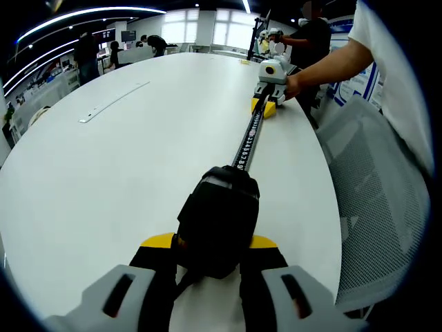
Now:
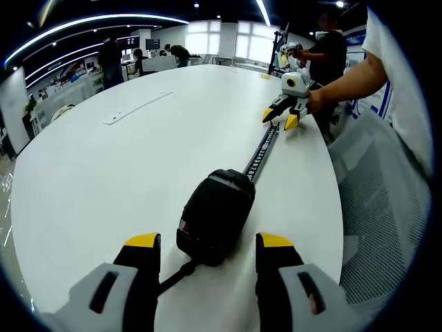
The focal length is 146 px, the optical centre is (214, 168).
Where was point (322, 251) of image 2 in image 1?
[321, 238]
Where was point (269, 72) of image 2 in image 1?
[248, 58]
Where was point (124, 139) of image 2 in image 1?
[101, 136]
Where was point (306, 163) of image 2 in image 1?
[295, 148]
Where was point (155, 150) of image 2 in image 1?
[134, 145]
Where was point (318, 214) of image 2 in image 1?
[313, 200]
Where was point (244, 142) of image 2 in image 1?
[229, 129]
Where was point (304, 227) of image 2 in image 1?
[300, 215]
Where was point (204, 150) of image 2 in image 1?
[187, 140]
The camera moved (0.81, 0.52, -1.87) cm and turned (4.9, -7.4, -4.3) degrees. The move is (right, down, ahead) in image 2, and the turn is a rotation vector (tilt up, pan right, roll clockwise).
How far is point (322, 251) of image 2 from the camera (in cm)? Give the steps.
In image 1: (321, 238)
Lens distortion: too large to triangulate
Depth: about 13.4 cm
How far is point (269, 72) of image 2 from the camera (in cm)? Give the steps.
In image 1: (248, 58)
Lens distortion: too large to triangulate
Depth: about 182.6 cm
